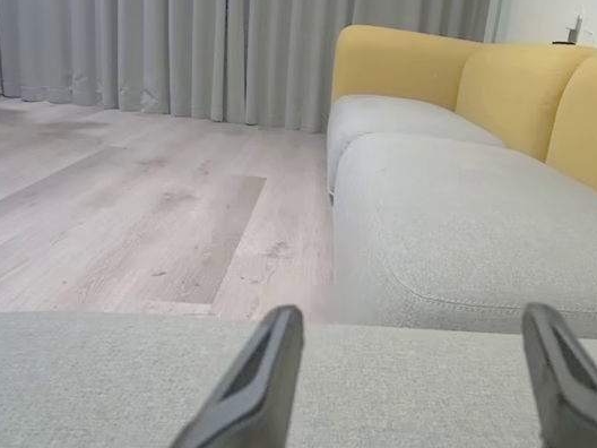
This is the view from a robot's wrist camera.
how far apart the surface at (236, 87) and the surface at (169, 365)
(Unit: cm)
342.0
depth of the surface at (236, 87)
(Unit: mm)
3639
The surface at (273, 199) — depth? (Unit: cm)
209.0
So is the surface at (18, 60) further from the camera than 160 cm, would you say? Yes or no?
Yes
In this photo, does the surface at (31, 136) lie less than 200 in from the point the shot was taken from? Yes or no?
Yes
